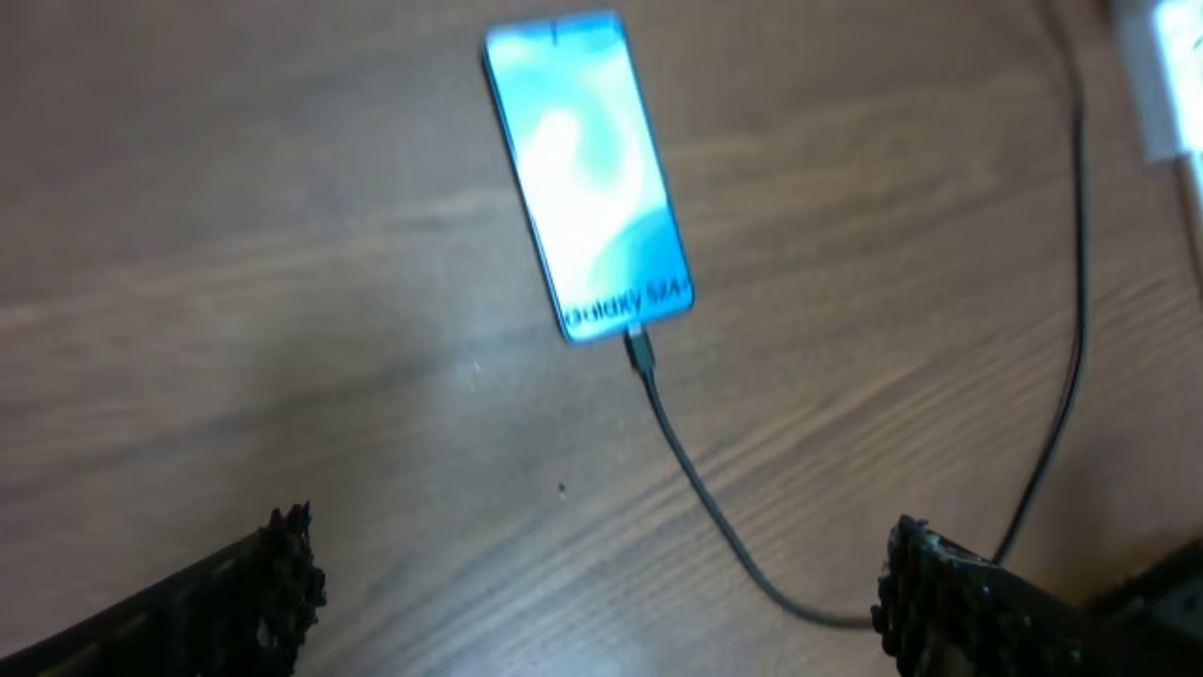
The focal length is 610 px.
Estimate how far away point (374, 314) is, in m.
0.289
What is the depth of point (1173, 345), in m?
0.448
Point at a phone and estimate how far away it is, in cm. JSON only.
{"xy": [557, 59], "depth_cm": 30.5}
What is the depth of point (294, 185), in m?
0.278
